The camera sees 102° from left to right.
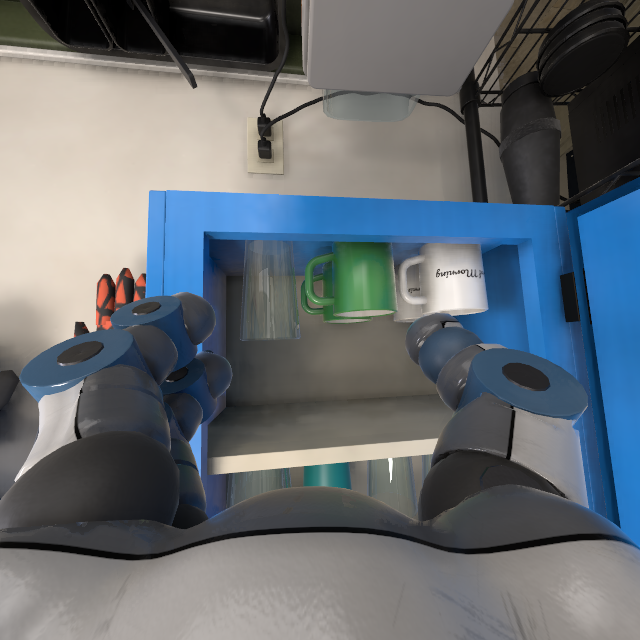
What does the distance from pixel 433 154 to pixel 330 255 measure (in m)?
0.446

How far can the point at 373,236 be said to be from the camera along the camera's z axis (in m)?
0.269

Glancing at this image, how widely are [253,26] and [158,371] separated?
714 millimetres

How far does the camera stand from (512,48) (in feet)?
4.540

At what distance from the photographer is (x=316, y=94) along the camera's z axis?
552 mm

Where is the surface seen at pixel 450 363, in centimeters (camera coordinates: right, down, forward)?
(4.3, 1.4, 8.5)

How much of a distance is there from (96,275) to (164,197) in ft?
1.102

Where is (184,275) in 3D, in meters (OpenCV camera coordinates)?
(-0.125, -0.041, 0.237)

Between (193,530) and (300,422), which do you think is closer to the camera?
(193,530)

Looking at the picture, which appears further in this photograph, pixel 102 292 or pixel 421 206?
pixel 102 292

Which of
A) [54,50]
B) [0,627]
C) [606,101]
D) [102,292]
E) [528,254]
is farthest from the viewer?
[54,50]

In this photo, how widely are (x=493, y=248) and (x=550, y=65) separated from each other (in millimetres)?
288

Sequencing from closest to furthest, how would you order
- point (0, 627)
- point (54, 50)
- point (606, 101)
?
point (0, 627) < point (606, 101) < point (54, 50)

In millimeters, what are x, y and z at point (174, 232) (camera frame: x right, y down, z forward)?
(-136, -82, 240)

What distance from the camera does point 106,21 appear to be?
1.352 ft

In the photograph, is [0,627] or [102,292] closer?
[0,627]

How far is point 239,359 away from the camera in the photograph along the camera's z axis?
46.6 cm

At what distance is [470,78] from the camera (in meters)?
0.504

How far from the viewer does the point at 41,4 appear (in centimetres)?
39.8

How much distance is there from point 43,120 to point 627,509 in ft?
3.231

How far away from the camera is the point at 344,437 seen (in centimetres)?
28.5

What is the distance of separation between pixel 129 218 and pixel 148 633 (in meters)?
0.606

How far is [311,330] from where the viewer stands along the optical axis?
0.488 metres
